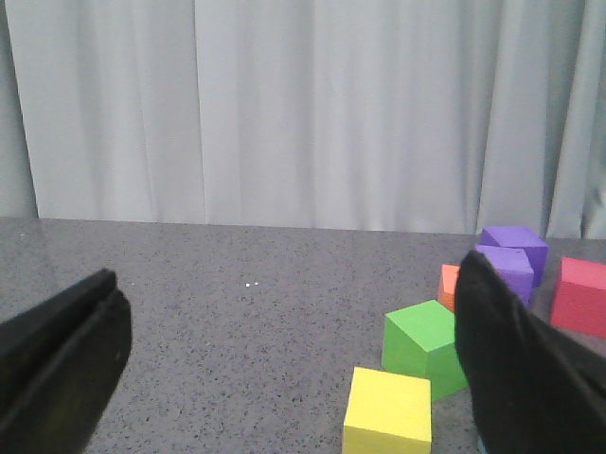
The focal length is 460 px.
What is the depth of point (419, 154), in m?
0.718
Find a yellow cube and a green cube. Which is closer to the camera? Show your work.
Yellow cube: pixel (388, 416), depth ≈ 33.4 cm
Green cube: pixel (419, 350), depth ≈ 40.6 cm
Compare the depths: 33.4 < 40.6
Closer: yellow cube
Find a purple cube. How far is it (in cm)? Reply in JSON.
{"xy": [518, 236], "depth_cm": 61.2}
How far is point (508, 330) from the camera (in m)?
0.081
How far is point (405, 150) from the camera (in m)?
0.717
